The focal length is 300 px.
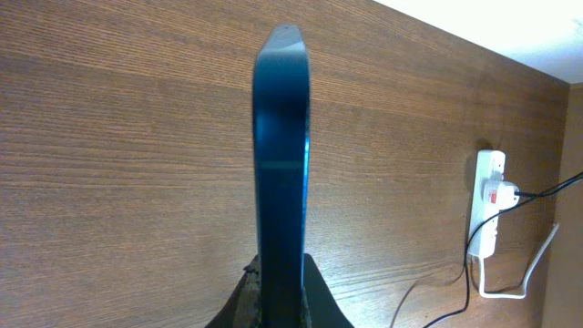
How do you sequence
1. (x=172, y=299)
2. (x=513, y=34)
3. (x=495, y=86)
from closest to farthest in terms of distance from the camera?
1. (x=172, y=299)
2. (x=513, y=34)
3. (x=495, y=86)

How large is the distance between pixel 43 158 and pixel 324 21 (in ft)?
1.073

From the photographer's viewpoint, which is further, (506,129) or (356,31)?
(506,129)

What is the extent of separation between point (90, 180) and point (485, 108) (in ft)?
2.132

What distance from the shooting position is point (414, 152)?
0.474 meters

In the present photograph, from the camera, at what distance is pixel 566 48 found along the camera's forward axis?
0.540 meters

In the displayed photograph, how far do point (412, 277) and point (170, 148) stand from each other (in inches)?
17.08

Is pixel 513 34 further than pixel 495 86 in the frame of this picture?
No

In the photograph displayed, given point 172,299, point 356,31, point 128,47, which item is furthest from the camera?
point 356,31

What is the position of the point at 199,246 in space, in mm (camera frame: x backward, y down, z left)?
(-312, 86, 97)

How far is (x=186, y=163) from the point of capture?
299 mm

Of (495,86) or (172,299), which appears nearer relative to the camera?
(172,299)

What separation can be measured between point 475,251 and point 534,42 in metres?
0.393

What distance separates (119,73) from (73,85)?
0.037 metres

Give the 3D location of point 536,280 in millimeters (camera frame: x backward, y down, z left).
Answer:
(-761, 300, -636)

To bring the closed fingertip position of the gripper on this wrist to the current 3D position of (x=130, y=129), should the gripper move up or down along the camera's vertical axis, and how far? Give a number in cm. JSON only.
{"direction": "up", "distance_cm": 6.6}

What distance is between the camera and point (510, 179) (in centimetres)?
64.3

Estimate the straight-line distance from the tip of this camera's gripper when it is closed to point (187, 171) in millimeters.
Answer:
231

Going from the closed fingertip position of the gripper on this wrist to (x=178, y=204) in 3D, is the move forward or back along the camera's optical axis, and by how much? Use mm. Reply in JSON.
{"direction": "forward", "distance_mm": 202}

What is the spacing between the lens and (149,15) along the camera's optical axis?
0.272 m

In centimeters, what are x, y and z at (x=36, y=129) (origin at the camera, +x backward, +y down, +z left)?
(-23.8, -2.8, 20.7)

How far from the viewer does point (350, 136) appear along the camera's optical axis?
404 millimetres

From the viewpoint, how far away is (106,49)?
0.257 m

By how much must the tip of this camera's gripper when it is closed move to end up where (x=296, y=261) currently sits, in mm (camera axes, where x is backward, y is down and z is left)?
(37, -15, -2)

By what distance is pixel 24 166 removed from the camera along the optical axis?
9.28 inches

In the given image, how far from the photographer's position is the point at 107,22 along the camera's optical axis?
0.256 meters

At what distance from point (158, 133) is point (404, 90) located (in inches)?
13.90
